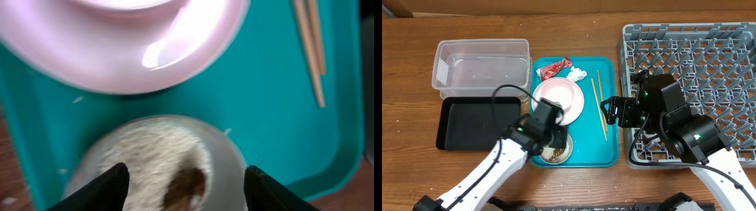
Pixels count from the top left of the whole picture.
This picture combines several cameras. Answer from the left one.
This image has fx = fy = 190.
Depth reading at the bowl at 233,158? No need to be exact. Say it as you would aloud.
=> Six inches
Check whether the bowl at 233,158 lies right of the TCP. (Y/N)
=> Y
